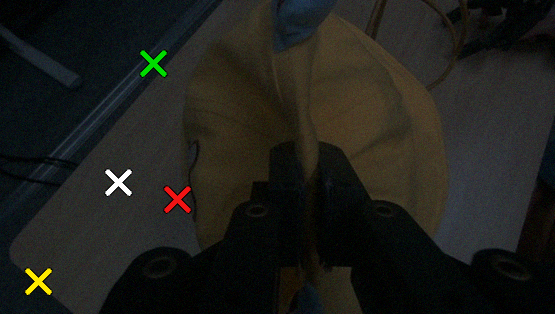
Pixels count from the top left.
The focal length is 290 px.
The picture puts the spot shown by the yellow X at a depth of 382 millimetres.
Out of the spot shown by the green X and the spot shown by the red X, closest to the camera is the spot shown by the red X.
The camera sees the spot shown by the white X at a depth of 429 millimetres.
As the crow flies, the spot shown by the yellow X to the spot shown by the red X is 209 millimetres.
